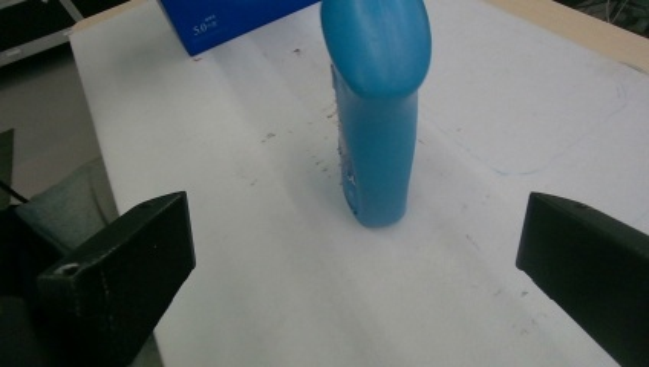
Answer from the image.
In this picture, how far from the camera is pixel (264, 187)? 31.0 centimetres.
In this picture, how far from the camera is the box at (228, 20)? 43.8 centimetres.
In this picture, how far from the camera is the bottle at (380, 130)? 18.0 centimetres.
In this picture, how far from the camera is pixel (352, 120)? 18.1 centimetres.
